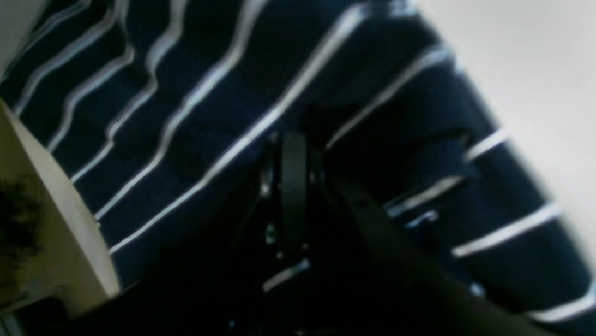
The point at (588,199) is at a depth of 9.6 centimeters.
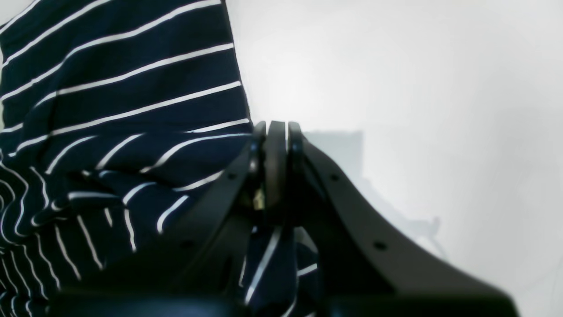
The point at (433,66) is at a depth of 16.7 centimeters.
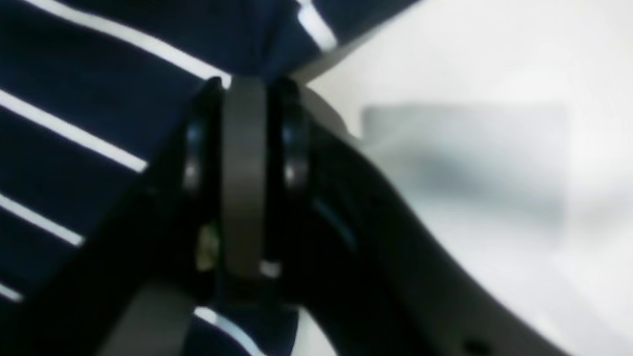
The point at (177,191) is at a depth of 8.0 centimeters.
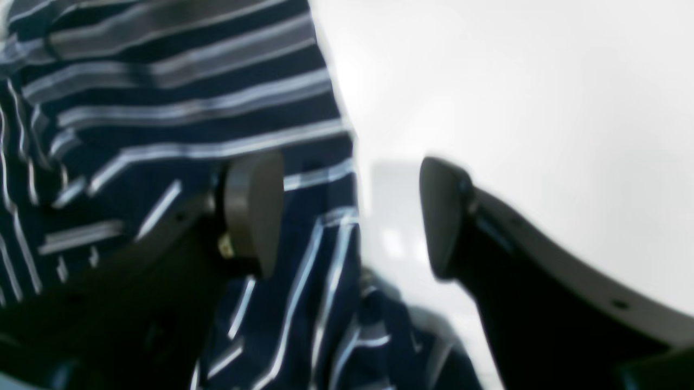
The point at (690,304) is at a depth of 18.3 centimeters.
